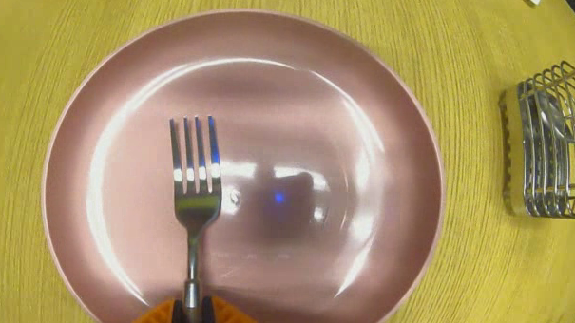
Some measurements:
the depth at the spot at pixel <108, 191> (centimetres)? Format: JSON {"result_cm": 14.2}
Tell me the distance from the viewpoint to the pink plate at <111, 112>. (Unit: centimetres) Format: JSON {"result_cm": 14.3}
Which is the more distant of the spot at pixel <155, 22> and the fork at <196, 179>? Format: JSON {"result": "spot at pixel <155, 22>"}
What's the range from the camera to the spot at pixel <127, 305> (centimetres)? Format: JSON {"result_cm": 12.8}
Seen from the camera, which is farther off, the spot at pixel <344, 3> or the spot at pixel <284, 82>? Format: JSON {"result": "spot at pixel <344, 3>"}
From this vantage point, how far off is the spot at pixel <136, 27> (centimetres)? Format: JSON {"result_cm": 17.2}
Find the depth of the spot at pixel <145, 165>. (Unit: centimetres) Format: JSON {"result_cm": 14.8}
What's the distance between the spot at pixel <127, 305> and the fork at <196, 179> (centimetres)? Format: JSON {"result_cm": 8.7}
